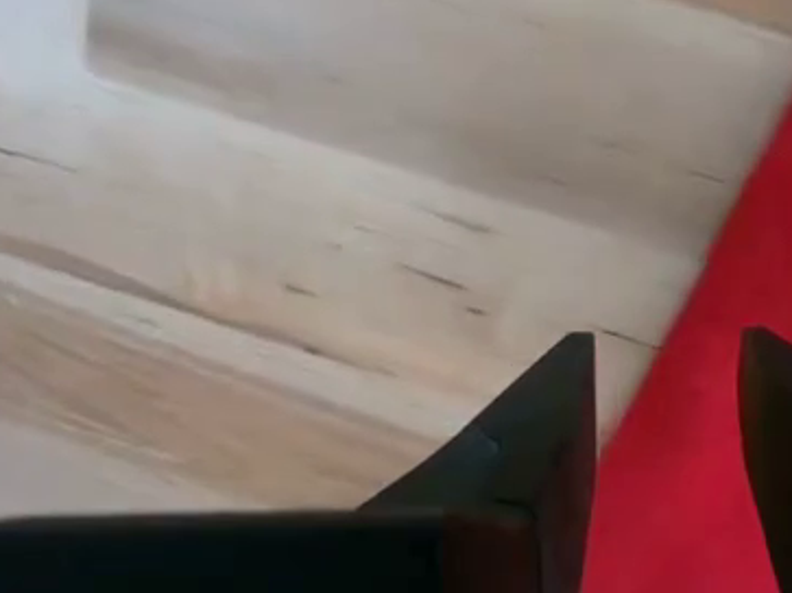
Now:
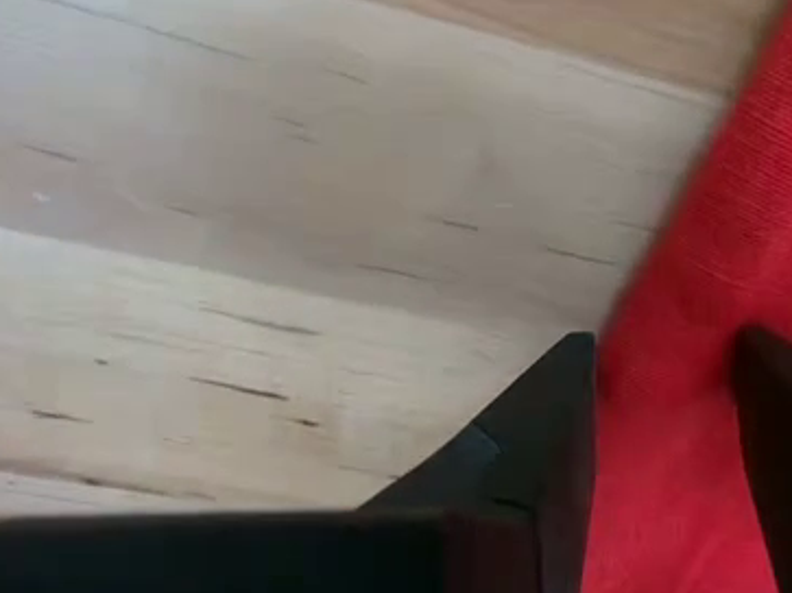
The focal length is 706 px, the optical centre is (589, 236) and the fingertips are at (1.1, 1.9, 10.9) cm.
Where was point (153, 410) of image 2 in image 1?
[365, 291]
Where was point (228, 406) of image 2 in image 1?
[420, 291]
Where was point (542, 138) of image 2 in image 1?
[676, 74]
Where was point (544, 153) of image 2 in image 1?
[677, 87]
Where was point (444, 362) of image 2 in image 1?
[587, 264]
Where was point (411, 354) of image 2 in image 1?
[563, 255]
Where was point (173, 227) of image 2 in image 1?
[399, 137]
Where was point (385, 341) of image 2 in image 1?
[544, 242]
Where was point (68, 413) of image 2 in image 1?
[306, 288]
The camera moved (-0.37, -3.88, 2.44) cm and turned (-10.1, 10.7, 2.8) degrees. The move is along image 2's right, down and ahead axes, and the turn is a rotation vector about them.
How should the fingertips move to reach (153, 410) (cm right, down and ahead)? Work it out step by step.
In image 1: (365, 291)
Lens distortion: small
Corrected for the turn = (365, 291) rotated by (10.1, -10.7, -2.8) degrees = (209, 181)
Disparity in y = 181 − 410 = -229 px
Pixels from centre = 181 − 236 = -55 px
Depth = (focal length × move down − pixels from centre × move ahead) / disparity = (706 × (-3.88) − (-55) × 2.44) / (-229) = (-2739.28 − (-134.2)) / (-229) = -2605.08 / (-229) = 11.4 cm
Right of the camera = (x − centre x) × depth / focal length = (153 − 589) × 11.4 / 706 = -7.0 cm
Down from the camera = (y − centre y) × depth / focal length = (410 − 236) × 11.4 / 706 = 2.8 cm
Offset = (right, down, depth) − fingertips = (-7.0, 2.8, 11.4) − (1.1, 1.9, 10.9) = (-8.1, 0.9, 0.5) cm
Is that point where the fingertips would close? no
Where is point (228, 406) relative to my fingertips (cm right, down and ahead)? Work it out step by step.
In image 1: (420, 291)
Lens distortion: small
Corrected for the turn = (420, 291) rotated by (10.1, -10.7, -2.8) degrees = (272, 178)
Disparity in y = 178 − 406 = -228 px
Pixels from centre = 178 − 236 = -58 px
Depth = (focal length × move down − pixels from centre × move ahead) / disparity = (706 × (-3.88) − (-58) × 2.44) / (-228) = (-2739.28 − (-141.52)) / (-228) = -2597.76 / (-228) = 11.4 cm
Right of the camera = (x − centre x) × depth / focal length = (228 − 589) × 11.4 / 706 = -5.8 cm
Down from the camera = (y − centre y) × depth / focal length = (406 − 236) × 11.4 / 706 = 2.7 cm
Offset = (right, down, depth) − fingertips = (-5.8, 2.7, 11.4) − (1.1, 1.9, 10.9) = (-6.9, 0.8, 0.5) cm
Is that point where the fingertips would close? no
